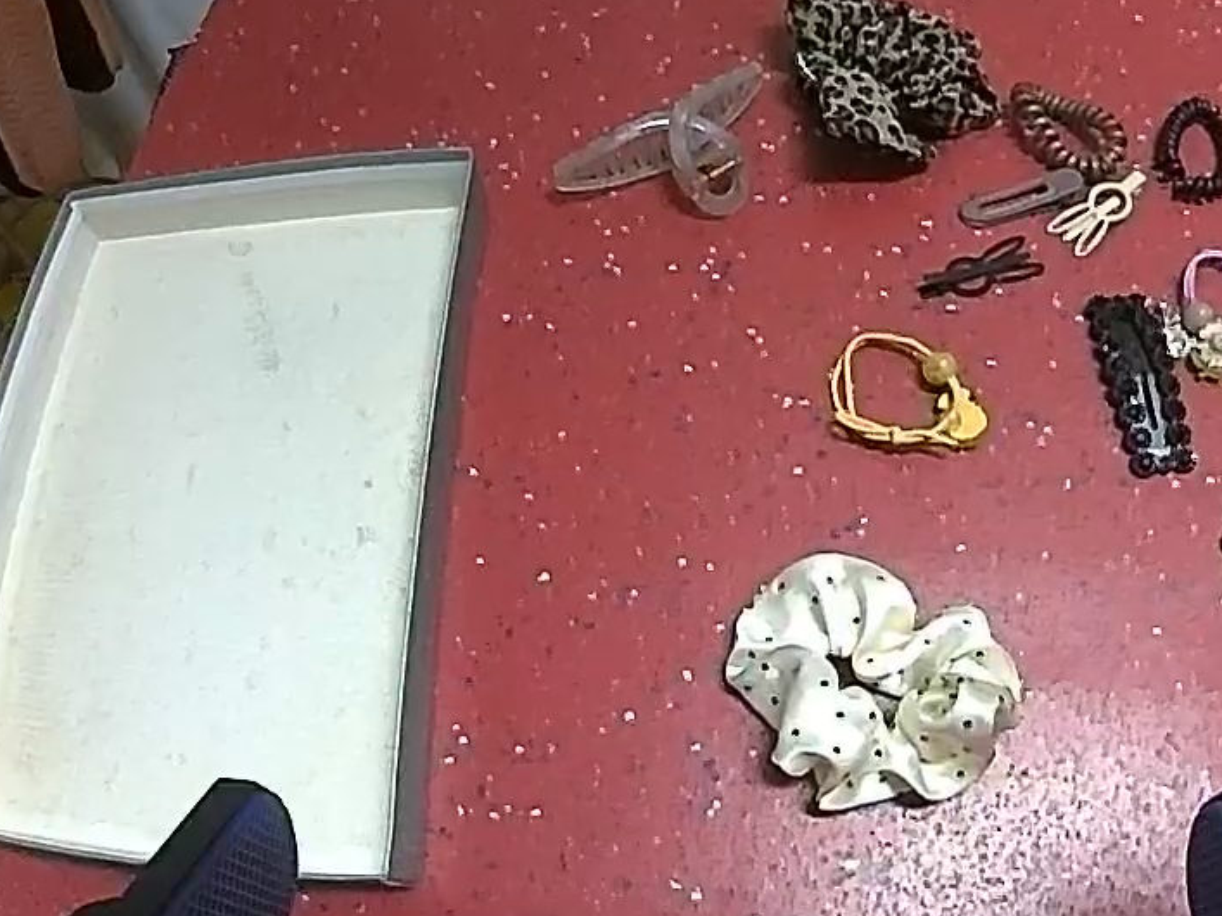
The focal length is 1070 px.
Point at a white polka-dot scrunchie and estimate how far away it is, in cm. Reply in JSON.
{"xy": [873, 681], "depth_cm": 34.1}
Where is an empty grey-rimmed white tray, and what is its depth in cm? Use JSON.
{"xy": [208, 514], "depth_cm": 38.5}
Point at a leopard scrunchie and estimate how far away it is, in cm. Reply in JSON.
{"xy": [880, 69], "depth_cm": 43.7}
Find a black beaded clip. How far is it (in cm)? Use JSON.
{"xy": [1139, 388], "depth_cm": 39.4}
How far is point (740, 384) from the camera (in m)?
0.407
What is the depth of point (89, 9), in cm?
70.6
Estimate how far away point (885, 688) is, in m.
0.344
